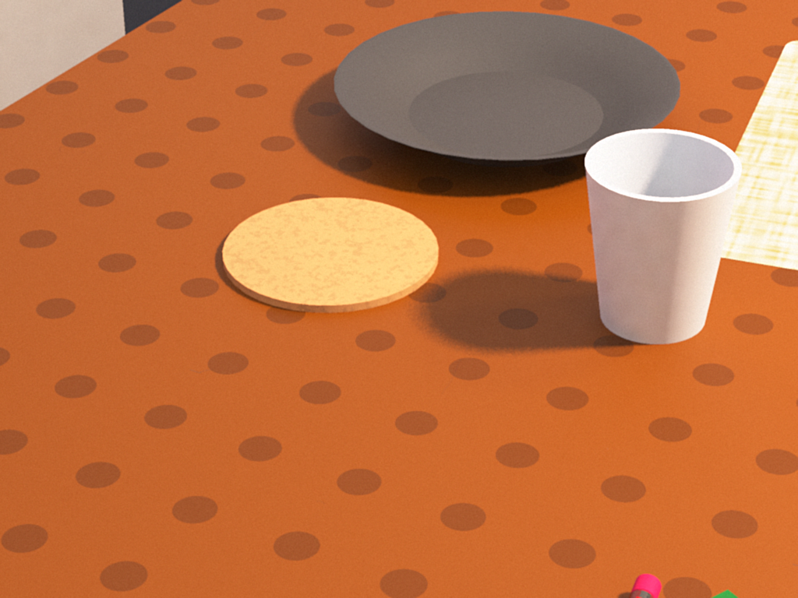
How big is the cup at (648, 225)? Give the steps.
True span ~ 9.6 cm
Edges: (622, 336), (671, 130)
Span in the image = sqrt((671 - 622)**2 + (336 - 130)**2) = 212 px
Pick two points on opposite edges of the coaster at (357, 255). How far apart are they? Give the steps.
True span ~ 10.2 cm
Edges: (223, 255), (437, 255)
Span in the image = 437 - 223 = 214 px
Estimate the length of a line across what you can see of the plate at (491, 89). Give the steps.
True span ~ 18.3 cm
Edges: (334, 89), (679, 89)
Span in the image = 679 - 334 = 345 px
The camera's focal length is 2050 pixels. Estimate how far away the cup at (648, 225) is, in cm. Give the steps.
Distance = focal length * true span / span in the image = 2050 * 9.6 / 212 = 92.8 cm
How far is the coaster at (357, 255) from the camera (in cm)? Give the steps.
Distance = focal length * true span / span in the image = 2050 * 10.2 / 214 = 97.7 cm
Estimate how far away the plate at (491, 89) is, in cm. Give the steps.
Distance = focal length * true span / span in the image = 2050 * 18.3 / 345 = 108.7 cm
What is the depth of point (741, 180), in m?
1.046
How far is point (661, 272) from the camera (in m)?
0.889
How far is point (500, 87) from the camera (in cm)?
113.2
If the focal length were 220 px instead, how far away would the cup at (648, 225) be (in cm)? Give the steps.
Distance = focal length * true span / span in the image = 220 * 9.6 / 212 = 10.0 cm
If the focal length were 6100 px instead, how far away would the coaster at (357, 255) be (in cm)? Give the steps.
Distance = focal length * true span / span in the image = 6100 * 10.2 / 214 = 290.7 cm
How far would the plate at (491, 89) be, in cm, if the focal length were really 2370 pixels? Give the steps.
Distance = focal length * true span / span in the image = 2370 * 18.3 / 345 = 125.7 cm
